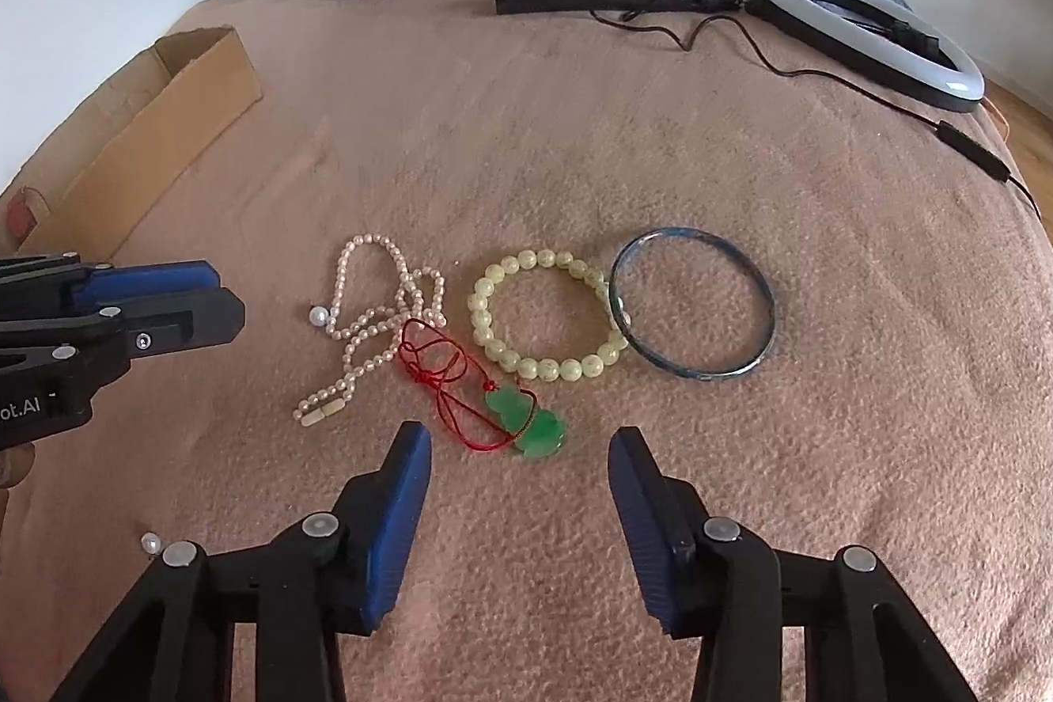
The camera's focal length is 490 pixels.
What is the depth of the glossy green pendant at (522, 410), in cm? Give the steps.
True size: about 2.9 cm
Opposite edges: (505, 386), (551, 453)
Apparent size = sqrt((551 - 505)^2 + (453 - 386)^2) = 81 px
Depth = focal length * true size / apparent size = 490 * 2.9 / 81 = 17.5 cm
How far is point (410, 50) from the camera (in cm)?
32.9
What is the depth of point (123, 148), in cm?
22.2
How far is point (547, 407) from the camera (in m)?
0.167
